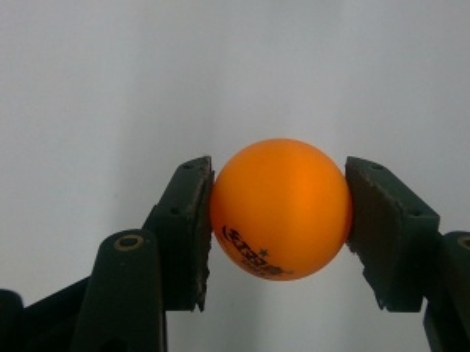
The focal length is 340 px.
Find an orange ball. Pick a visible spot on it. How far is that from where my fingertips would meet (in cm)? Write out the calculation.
Where the fingertips would meet: at (278, 185), depth ≈ 11.4 cm
Orange ball: at (279, 201), depth ≈ 7.5 cm
Ahead = object depth − fingertip depth = 7.5 − 11.4 = -3.9 cm
Right of the fingertips ≈ -0.3 cm
Down from the fingertips ≈ 0.1 cm
Distance = √(ahead² + right² + down²) = √((-3.9)² + (-0.3)² + 0.1²) = 3.9 cm
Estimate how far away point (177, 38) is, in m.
0.252
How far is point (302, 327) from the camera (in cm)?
20.2
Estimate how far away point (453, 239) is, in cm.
6.6
